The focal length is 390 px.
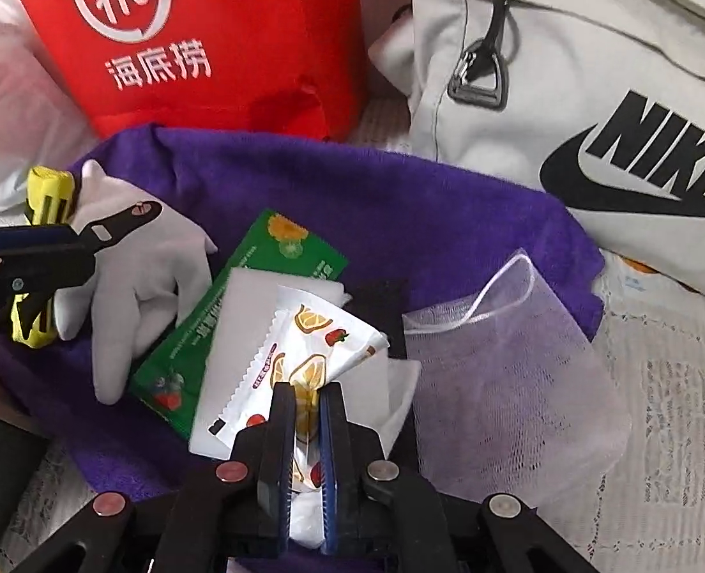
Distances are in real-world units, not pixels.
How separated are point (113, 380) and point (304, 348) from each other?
0.112 metres

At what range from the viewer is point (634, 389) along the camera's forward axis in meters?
0.162

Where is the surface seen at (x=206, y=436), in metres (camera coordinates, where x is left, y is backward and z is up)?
(0.051, -0.126, -0.054)

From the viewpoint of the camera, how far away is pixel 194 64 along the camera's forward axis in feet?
0.674

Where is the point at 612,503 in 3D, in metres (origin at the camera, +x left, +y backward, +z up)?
(-0.126, -0.134, -0.099)

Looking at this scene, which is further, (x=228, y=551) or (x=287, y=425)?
(x=287, y=425)

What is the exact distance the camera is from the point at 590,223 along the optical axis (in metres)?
0.188

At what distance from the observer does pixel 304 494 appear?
127mm

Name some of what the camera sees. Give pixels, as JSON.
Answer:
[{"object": "fruit-printed cloth", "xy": [693, 403]}]

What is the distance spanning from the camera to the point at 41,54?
24.9 cm

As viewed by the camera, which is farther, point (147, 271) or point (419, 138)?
point (419, 138)

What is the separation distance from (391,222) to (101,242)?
151mm

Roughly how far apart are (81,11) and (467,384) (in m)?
0.325

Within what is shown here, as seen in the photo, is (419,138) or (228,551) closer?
(228,551)

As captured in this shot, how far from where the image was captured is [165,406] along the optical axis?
0.164 metres

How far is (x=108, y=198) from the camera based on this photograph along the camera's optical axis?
17.9 cm

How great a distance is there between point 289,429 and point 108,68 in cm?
28.2

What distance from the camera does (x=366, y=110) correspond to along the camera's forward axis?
303 mm
